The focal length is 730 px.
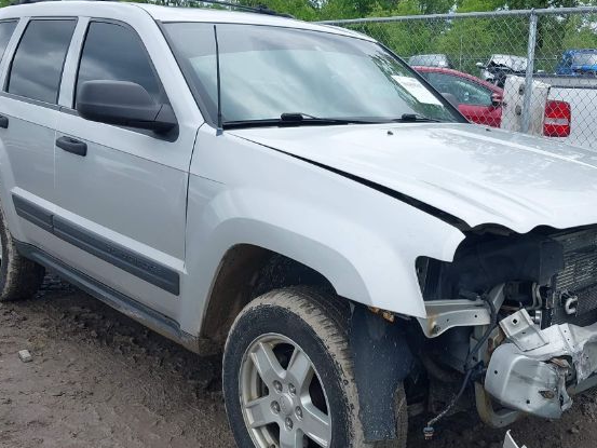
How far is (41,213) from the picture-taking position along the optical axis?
416 centimetres

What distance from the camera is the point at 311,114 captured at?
3.39 m

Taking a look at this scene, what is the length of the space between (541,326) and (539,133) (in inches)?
181

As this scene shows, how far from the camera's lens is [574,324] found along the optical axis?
8.78 ft

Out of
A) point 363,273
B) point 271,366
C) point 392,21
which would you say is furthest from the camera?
point 392,21

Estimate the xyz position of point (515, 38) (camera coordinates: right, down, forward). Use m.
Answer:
(2.18, -1.87, 7.30)

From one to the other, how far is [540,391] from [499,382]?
128mm

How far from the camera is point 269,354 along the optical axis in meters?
2.80

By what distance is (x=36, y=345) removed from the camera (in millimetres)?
4446

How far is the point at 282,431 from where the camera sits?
110 inches

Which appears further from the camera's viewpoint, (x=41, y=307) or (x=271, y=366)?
(x=41, y=307)

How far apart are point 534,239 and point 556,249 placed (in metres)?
0.08

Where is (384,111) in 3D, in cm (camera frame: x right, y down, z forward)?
(44, -57, 372)

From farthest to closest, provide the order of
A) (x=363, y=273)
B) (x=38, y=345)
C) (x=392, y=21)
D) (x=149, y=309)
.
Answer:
(x=392, y=21) > (x=38, y=345) > (x=149, y=309) > (x=363, y=273)

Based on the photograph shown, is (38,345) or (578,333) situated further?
(38,345)

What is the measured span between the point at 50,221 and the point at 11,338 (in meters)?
0.96

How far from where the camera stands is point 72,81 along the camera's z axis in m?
3.97

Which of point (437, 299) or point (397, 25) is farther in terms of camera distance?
point (397, 25)

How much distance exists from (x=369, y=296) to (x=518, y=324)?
53cm

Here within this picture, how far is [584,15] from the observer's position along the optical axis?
6.94 meters

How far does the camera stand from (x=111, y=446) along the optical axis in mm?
3297

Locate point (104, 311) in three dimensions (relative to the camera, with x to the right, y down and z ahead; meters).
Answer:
(-1.33, 0.60, 5.02)

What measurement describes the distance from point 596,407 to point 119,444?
7.80 feet
